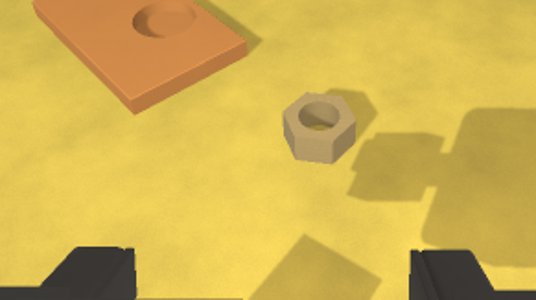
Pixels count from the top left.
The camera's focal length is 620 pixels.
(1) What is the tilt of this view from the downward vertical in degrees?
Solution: 43°
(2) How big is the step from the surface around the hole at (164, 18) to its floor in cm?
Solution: 0.8 centimetres
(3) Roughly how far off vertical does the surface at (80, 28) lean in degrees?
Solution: 90°
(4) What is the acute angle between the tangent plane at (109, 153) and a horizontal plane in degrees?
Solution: 0°
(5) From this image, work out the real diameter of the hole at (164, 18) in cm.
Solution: 3.8 centimetres
